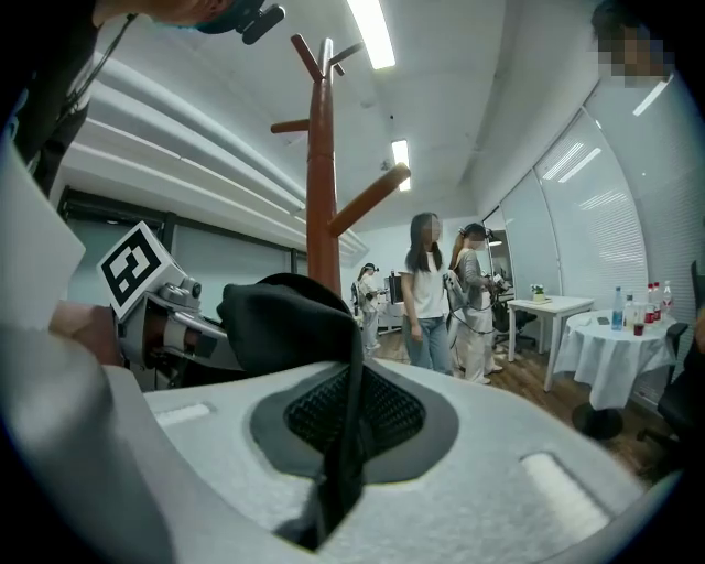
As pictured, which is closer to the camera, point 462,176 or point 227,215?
point 227,215

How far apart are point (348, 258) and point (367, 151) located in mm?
2428

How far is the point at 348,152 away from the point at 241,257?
2460 mm

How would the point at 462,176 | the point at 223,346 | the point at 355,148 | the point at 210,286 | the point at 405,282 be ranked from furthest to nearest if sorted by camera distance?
the point at 462,176, the point at 355,148, the point at 210,286, the point at 405,282, the point at 223,346

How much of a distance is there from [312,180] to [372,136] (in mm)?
3041

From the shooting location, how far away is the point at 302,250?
2.81 m

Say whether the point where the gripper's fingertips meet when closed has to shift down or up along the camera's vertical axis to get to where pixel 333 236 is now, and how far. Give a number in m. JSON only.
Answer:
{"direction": "up", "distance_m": 0.094}

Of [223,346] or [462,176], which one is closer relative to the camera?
[223,346]

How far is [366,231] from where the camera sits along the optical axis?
4441 mm

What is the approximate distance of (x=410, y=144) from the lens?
2408 mm

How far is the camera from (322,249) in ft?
0.50

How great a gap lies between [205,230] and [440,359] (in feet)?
8.10

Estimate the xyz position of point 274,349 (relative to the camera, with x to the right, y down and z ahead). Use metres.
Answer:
(-0.054, 0.048, 0.101)

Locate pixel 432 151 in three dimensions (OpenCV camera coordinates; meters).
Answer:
(1.481, -2.438, 2.550)

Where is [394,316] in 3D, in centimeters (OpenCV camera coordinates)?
(91.8, 86.8, 369.7)

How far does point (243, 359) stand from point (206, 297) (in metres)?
1.88

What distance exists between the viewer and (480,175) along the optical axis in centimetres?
277.6

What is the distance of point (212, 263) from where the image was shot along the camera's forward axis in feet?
4.64

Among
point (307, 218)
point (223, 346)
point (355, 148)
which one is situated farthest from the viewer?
point (355, 148)

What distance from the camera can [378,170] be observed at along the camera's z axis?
10.113ft

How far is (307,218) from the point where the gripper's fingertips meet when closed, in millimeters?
132

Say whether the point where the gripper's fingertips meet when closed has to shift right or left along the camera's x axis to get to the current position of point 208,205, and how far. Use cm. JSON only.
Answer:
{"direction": "left", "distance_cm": 125.6}

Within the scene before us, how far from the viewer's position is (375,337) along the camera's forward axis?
3.08 meters

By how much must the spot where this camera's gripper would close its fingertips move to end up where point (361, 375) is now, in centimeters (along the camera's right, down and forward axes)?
(1.1, 0.8, -1.0)

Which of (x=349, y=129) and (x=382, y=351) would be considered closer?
(x=349, y=129)

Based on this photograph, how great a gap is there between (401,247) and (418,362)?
337.6 centimetres

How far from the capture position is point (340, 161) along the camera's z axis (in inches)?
107.15
